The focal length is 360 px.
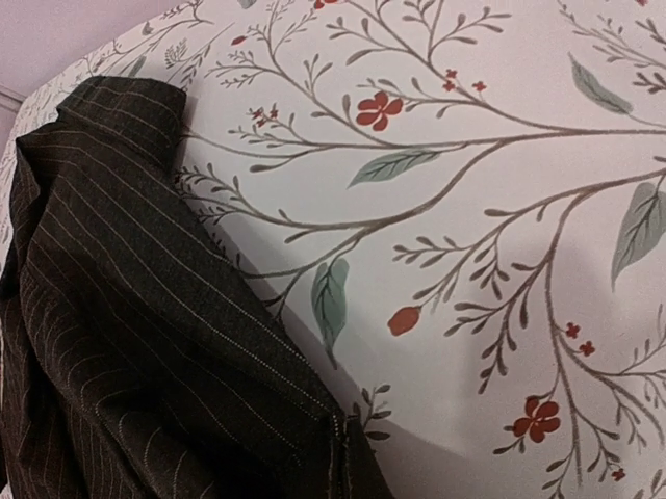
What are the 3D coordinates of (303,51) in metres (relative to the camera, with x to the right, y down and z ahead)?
(-0.013, -0.082, 0.133)

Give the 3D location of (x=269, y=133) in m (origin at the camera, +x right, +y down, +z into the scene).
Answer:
(-0.025, -0.044, 0.131)

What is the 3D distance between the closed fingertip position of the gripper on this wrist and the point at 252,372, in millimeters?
33

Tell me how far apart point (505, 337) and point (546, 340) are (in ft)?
0.038

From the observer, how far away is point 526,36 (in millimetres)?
94

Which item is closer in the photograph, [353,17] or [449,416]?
[449,416]

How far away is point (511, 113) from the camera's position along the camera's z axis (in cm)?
9.4

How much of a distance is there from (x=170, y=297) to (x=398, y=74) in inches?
4.47

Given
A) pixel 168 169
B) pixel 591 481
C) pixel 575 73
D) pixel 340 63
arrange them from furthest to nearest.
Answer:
1. pixel 168 169
2. pixel 340 63
3. pixel 575 73
4. pixel 591 481

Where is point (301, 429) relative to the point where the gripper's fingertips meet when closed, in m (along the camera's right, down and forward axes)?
(-0.012, 0.003, 0.005)

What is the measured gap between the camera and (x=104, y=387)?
10.6 centimetres

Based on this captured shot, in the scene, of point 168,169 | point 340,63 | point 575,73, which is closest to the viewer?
point 575,73

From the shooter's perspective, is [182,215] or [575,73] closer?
[575,73]

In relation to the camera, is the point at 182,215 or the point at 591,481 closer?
the point at 591,481

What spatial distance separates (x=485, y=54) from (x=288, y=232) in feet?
0.298

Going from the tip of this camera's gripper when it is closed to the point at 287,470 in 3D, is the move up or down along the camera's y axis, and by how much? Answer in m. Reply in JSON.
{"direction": "down", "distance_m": 0.019}

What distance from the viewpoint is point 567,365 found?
0.249 feet

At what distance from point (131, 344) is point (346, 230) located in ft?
0.311

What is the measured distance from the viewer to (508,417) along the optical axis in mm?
80

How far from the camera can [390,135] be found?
0.109m

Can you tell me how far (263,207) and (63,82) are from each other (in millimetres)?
363

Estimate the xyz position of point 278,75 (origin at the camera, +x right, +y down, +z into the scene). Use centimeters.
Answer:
(-2.4, -7.2, 13.5)

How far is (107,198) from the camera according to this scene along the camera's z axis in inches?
5.55

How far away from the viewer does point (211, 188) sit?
13.8 centimetres

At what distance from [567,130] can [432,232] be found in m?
0.053

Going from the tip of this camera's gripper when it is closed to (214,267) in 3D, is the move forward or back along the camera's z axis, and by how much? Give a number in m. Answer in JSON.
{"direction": "forward", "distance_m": 0.023}

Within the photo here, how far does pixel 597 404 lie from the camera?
70 millimetres
